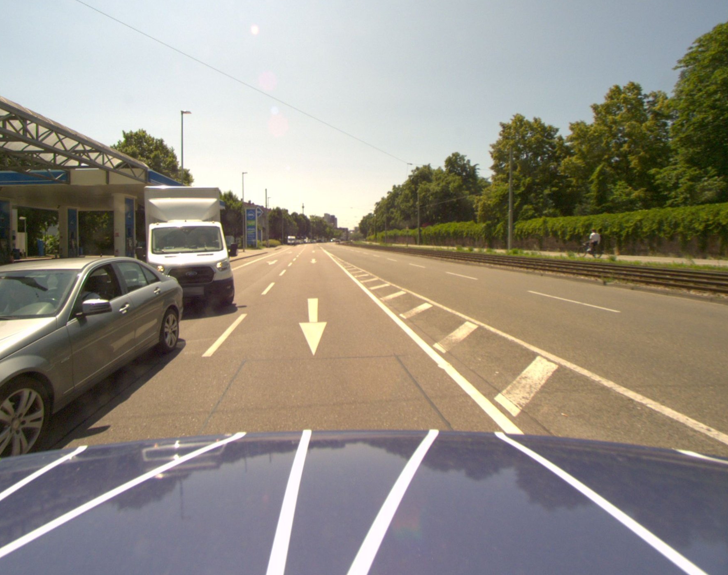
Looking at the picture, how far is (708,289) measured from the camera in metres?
13.4

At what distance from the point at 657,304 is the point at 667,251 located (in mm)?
18986

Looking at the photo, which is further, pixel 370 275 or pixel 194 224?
pixel 370 275

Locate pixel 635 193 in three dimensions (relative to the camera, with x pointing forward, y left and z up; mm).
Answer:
(35013, -22549, 8233)

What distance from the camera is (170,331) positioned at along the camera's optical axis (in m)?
5.20

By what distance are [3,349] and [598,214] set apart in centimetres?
3715

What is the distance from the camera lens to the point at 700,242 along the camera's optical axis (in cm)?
2331

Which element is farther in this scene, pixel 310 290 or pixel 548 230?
pixel 548 230

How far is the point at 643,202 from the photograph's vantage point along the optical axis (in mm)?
37170

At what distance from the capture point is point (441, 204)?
226 ft

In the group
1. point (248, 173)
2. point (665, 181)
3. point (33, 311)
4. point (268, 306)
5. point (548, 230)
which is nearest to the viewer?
point (33, 311)

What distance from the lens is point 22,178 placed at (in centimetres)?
1748

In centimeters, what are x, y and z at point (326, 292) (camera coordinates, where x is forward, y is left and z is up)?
(1177, 126, -13)

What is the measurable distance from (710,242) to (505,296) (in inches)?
752

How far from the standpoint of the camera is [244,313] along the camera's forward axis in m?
8.59

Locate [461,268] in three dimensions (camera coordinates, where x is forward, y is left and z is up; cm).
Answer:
(2063, -490, 108)

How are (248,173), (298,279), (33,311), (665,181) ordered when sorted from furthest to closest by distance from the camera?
(248,173) > (665,181) > (298,279) > (33,311)

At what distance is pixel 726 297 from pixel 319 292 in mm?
10674

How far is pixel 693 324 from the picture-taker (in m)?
8.04

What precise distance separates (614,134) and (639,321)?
3732 centimetres

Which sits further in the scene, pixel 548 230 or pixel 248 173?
pixel 248 173

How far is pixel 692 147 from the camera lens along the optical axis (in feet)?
81.4

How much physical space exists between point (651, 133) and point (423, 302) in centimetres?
3589
